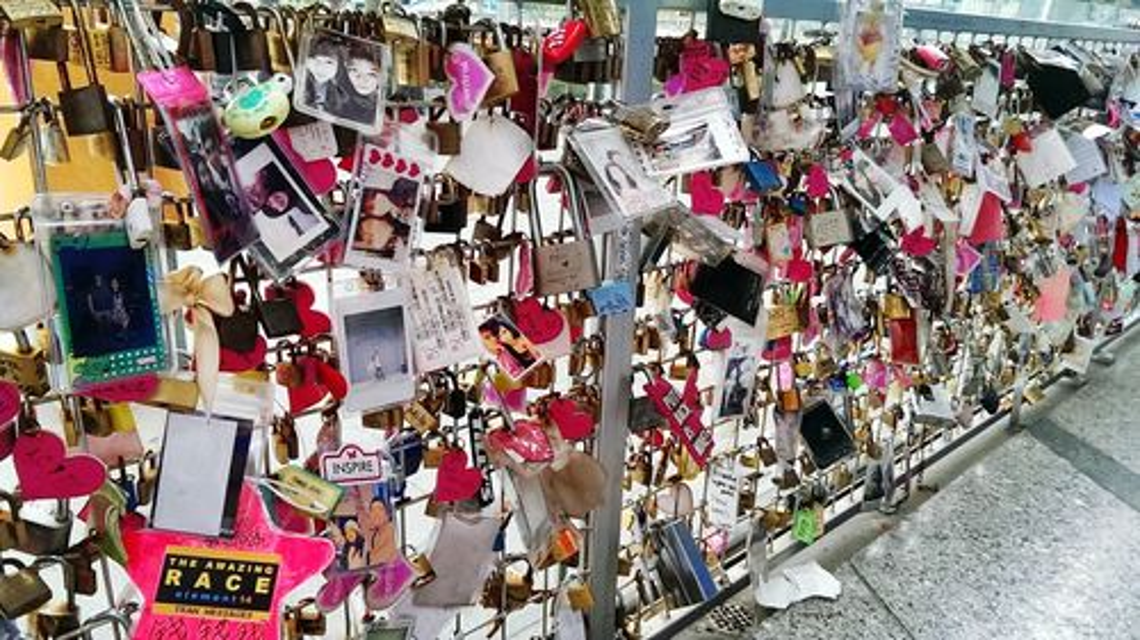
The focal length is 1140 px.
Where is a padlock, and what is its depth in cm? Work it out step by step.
Pixel: (562, 253)
Edge pixels: (555, 165), (566, 292)
Span in the image = √((566 - 555)² + (292 - 165)²) = 127 px
Real span ≈ 9.4 cm
Distance from the camera = focal length × real span / span in the image = 1140 × 9.4 / 127 = 84.4 cm
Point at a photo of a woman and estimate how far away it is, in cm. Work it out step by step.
Pixel: (343, 80)
Edge pixels: (313, 33), (375, 133)
Span in the image = √((375 - 313)² + (133 - 33)²) = 118 px
Real span ≈ 7.0 cm
Distance from the camera = focal length × real span / span in the image = 1140 × 7.0 / 118 = 67.6 cm
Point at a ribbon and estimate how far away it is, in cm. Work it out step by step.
Pixel: (201, 317)
Edge pixels: (190, 267), (213, 404)
Span in the image = √((213 - 190)² + (404 - 267)²) = 139 px
Real span ≈ 8.2 cm
Distance from the camera = focal length × real span / span in the image = 1140 × 8.2 / 139 = 67.3 cm
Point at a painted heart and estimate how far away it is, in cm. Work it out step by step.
Pixel: (55, 468)
Edge pixels: (12, 454), (101, 486)
Span in the image = √((101 - 12)² + (486 - 454)²) = 95 px
Real span ≈ 5.5 cm
Distance from the camera = focal length × real span / span in the image = 1140 × 5.5 / 95 = 66.0 cm
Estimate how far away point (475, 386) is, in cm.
85.8
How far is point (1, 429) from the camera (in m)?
0.659
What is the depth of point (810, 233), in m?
1.062
